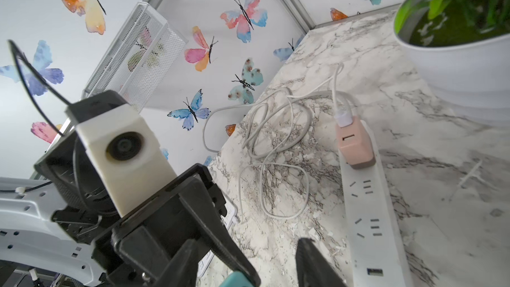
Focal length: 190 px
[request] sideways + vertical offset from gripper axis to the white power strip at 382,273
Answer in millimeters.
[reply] right by 123 millimeters, then down by 82 millimeters
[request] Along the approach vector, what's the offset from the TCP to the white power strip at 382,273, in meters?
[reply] 0.039 meters
